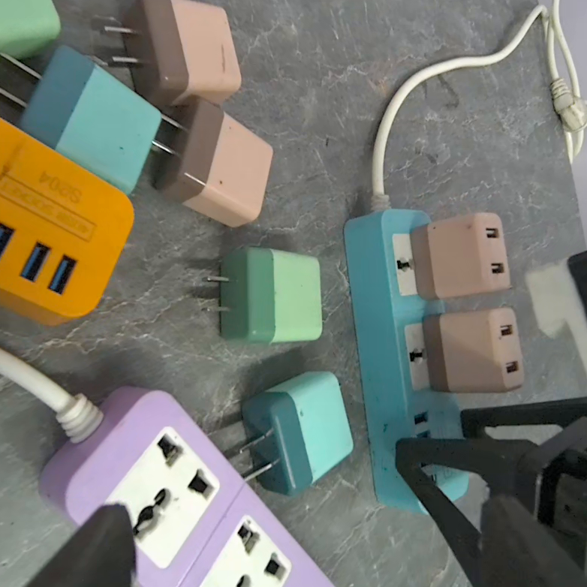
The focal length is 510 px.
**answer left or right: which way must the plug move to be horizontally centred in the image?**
left

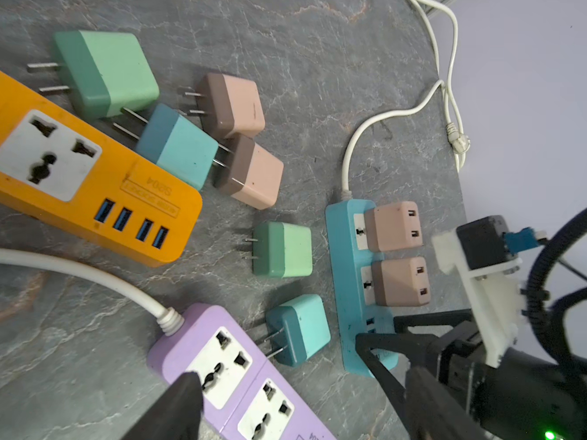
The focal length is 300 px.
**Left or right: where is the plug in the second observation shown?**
right

